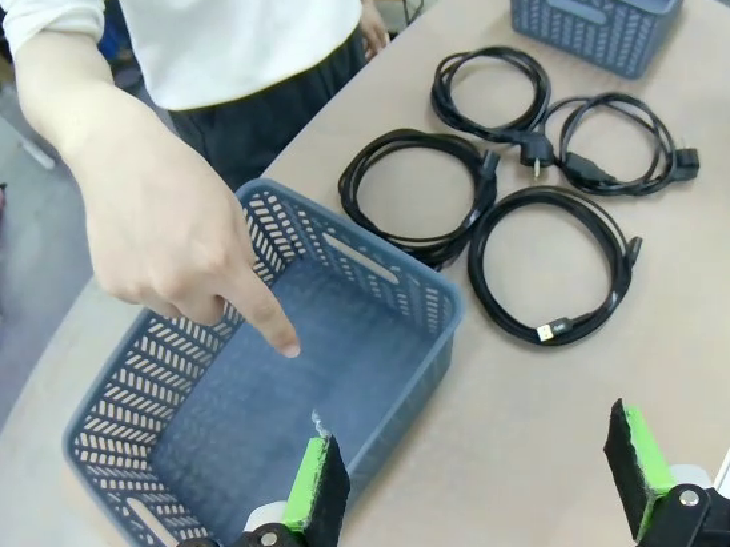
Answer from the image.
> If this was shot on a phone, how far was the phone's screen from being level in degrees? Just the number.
28
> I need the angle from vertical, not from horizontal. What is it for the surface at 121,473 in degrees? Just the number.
2
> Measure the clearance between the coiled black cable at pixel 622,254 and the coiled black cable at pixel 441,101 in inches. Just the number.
2.1
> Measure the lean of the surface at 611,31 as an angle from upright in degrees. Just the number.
4
